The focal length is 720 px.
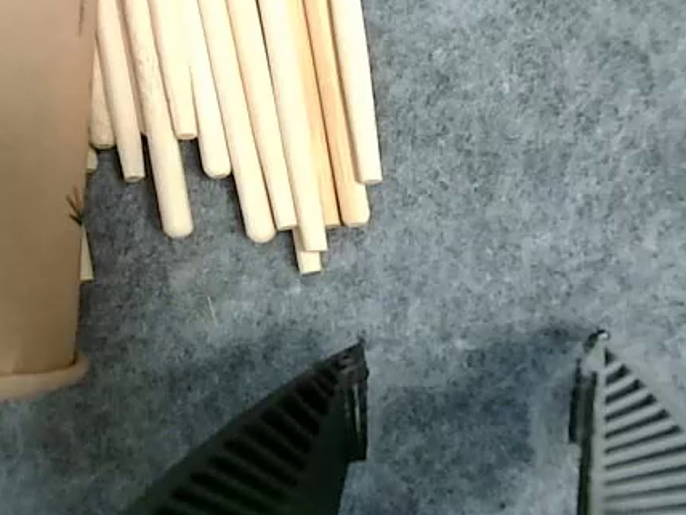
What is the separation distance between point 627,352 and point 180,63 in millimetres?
96

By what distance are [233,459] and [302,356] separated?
0.123 feet

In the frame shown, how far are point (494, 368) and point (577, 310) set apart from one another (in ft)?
0.06

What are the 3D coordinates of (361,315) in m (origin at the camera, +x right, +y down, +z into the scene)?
(0.003, 0.011, 0.134)

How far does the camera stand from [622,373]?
4.27 inches

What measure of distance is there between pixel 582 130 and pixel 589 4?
0.88 inches

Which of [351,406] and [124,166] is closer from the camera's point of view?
[351,406]

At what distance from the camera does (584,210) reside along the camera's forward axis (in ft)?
0.40

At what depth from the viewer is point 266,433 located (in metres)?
0.11

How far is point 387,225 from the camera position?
133 millimetres

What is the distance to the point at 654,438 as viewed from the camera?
9.5 centimetres

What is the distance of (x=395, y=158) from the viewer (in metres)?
0.13

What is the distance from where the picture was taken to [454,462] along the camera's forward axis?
0.418ft

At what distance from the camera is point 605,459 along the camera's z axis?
0.09 meters

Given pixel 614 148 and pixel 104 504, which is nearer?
pixel 614 148

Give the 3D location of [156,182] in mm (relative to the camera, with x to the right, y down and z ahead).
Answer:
(-35, -14, 140)

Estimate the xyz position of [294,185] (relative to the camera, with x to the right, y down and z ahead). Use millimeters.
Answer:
(-9, -13, 133)

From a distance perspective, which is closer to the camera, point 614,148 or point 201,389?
point 614,148

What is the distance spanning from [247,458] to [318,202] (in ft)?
0.16

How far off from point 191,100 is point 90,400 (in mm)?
63

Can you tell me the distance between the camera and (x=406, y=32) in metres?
0.13
